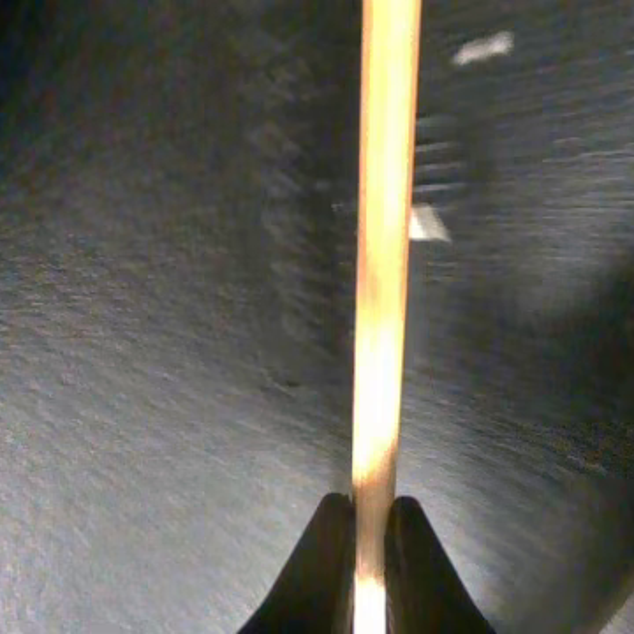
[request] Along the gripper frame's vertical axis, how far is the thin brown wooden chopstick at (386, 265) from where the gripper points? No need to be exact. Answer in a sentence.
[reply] In the gripper's own frame, the vertical correction needed to align with the thin brown wooden chopstick at (386, 265) is 4 cm up.
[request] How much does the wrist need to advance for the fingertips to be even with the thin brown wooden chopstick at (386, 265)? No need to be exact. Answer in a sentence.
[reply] The along-axis distance from the fingertips to the thin brown wooden chopstick at (386, 265) works out to 1 cm.
